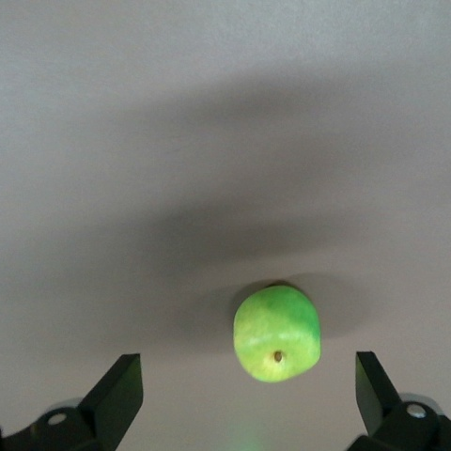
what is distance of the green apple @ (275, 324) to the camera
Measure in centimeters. 29.7 cm
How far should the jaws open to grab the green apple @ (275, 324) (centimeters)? 7.3 cm
